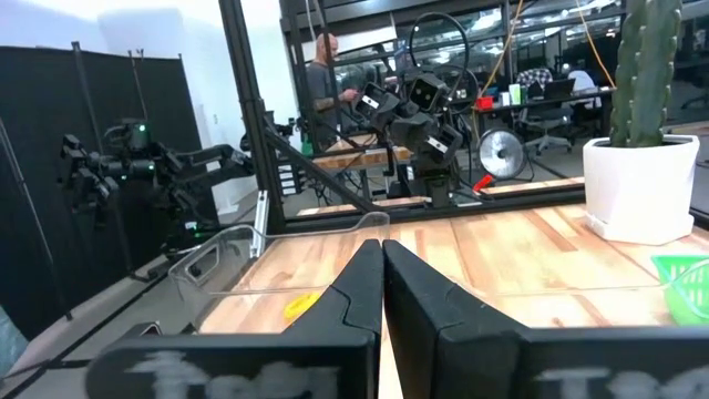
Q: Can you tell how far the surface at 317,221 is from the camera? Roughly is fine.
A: 820 mm
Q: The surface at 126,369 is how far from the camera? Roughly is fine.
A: 35 mm
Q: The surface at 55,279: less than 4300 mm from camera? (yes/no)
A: yes
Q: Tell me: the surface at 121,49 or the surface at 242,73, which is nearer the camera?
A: the surface at 242,73
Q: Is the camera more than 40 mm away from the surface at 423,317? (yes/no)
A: yes
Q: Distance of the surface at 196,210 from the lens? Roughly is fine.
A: 887 mm
